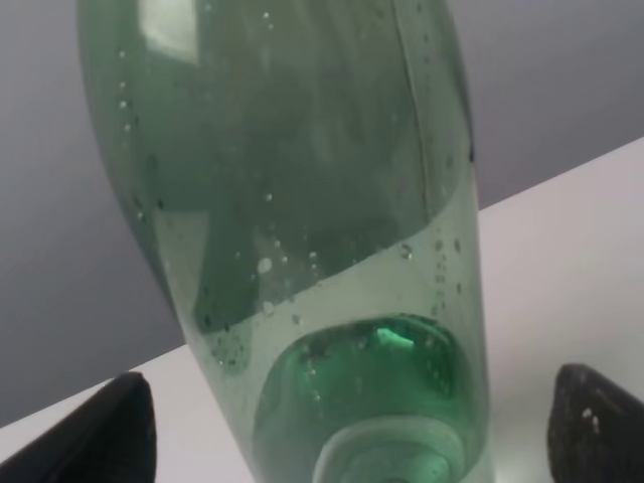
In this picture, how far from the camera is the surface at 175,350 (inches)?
12.1 inches
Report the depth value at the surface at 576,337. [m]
0.256 metres
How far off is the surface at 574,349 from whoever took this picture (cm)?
25.1 centimetres
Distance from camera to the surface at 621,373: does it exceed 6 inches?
Yes
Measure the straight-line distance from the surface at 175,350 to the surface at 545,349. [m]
0.175 metres
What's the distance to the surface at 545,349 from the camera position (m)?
0.254 metres
